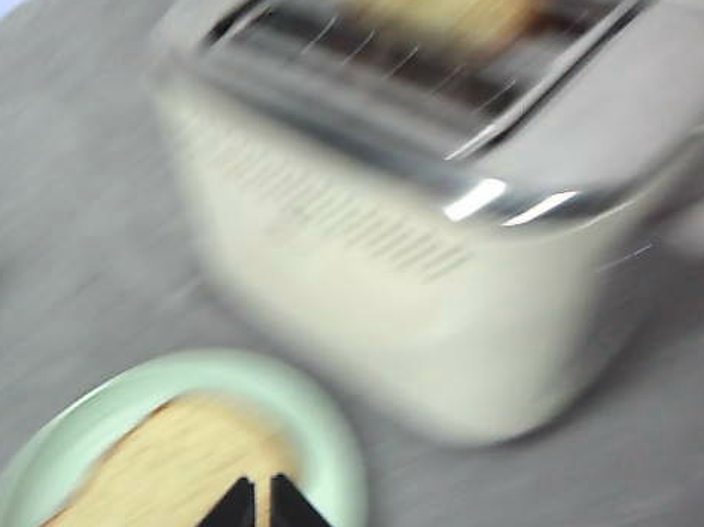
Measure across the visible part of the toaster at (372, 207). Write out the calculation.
Real size ≈ 23.5 cm
Edges: (186, 207), (652, 207)
Apparent size = 652 − 186 = 466 px
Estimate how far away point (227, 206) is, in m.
0.361
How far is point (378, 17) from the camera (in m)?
0.313
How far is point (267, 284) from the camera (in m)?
0.392
